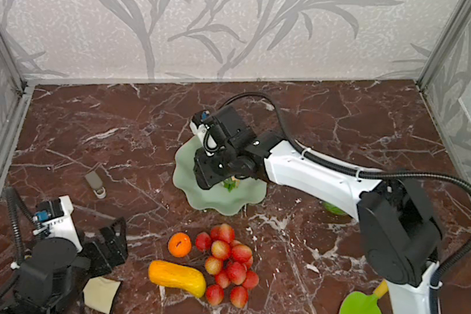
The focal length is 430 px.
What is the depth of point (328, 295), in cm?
86.1
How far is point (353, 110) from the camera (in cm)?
117.9
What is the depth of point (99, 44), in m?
1.175
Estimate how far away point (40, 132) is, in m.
1.128
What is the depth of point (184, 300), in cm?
85.5
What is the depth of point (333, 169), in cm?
59.5
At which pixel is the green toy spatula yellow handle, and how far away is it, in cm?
(360, 313), 83.6 cm
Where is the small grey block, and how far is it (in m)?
(95, 183), 0.986 m
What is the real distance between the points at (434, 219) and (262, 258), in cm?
43.0
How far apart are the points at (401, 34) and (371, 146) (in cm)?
33.2
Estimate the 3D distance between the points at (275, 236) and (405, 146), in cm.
43.9
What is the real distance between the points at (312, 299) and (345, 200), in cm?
38.3
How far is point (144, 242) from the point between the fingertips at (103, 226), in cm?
19.1
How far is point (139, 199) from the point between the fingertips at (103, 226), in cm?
23.6
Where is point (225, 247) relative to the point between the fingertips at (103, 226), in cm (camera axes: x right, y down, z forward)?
22.4, 5.7, 6.4
